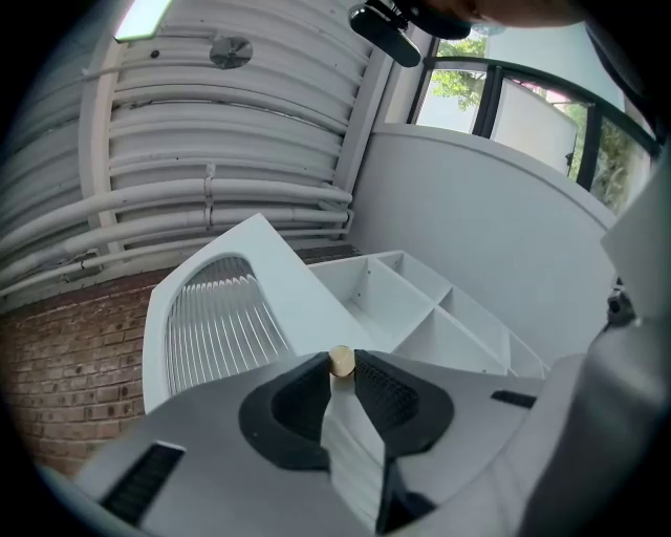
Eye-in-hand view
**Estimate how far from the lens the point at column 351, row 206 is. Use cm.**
146.3 centimetres

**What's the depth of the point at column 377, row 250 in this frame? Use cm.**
132.7 centimetres

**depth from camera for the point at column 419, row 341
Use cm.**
51.3 centimetres

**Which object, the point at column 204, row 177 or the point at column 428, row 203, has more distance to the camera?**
The point at column 428, row 203

